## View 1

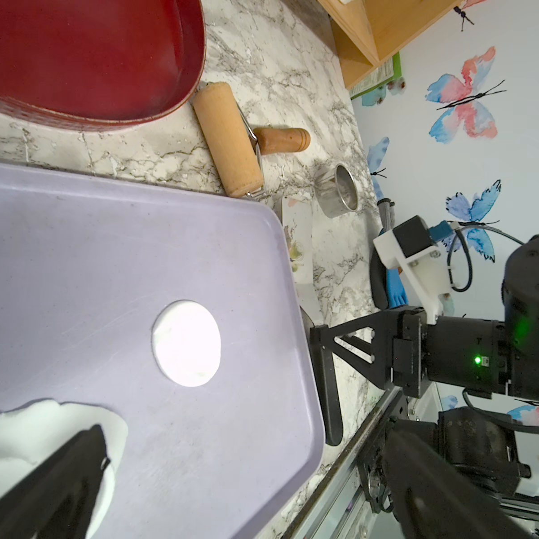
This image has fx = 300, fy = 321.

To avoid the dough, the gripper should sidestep right.
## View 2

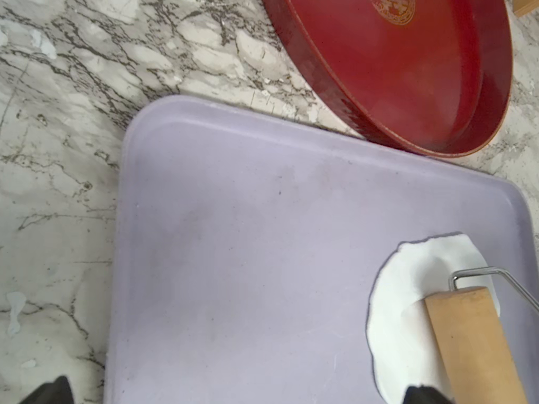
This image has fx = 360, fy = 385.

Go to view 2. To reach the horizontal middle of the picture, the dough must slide left.
